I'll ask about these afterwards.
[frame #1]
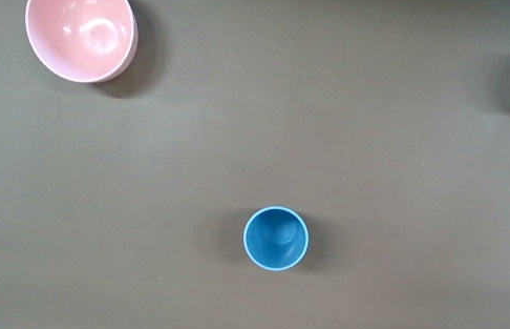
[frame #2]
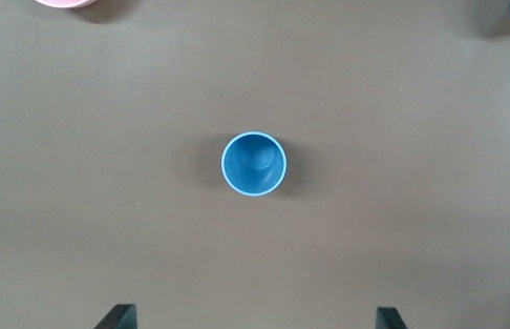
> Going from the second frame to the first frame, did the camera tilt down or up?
Up
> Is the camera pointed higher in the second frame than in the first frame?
No
